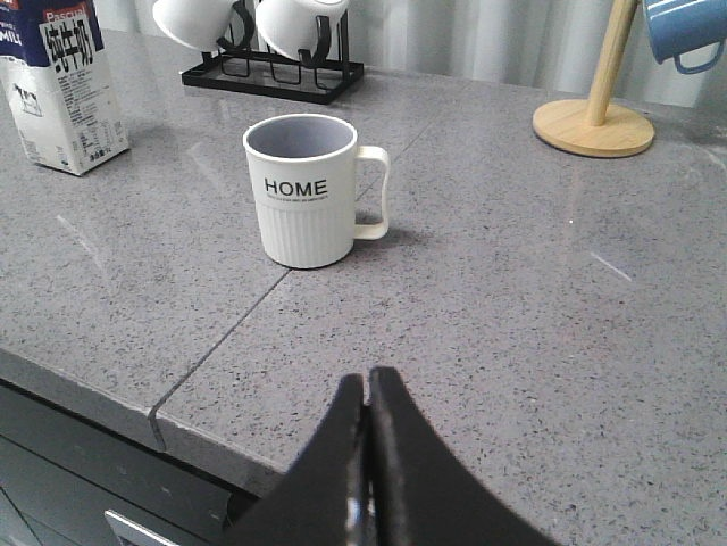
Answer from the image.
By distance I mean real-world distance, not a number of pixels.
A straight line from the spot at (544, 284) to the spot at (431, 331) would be 0.101 m long.
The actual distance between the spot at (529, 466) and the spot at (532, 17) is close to 0.632 m.
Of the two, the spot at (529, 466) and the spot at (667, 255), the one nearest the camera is the spot at (529, 466).
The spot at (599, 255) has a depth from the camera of 0.446 m.
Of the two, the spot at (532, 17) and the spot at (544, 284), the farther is the spot at (532, 17).
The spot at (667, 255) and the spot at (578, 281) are 0.085 m apart.
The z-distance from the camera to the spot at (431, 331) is 0.379 m.
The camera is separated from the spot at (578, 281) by 0.420 m.
